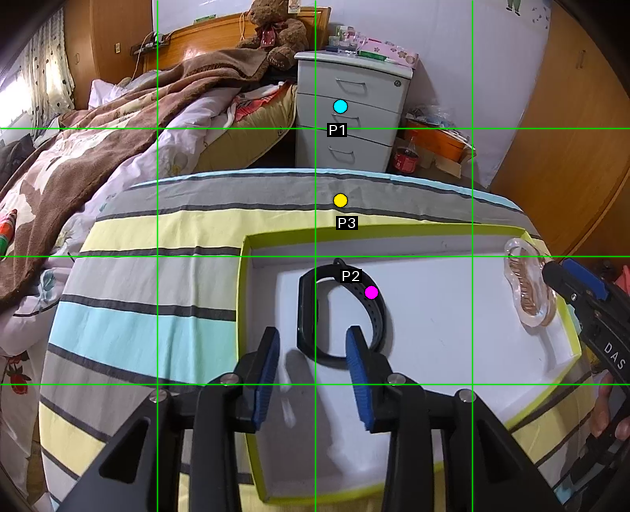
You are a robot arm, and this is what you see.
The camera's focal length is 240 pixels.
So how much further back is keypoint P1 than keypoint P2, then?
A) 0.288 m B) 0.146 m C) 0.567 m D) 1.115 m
C
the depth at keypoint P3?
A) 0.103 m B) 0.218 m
B
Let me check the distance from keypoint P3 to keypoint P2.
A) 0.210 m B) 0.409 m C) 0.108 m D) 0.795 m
C
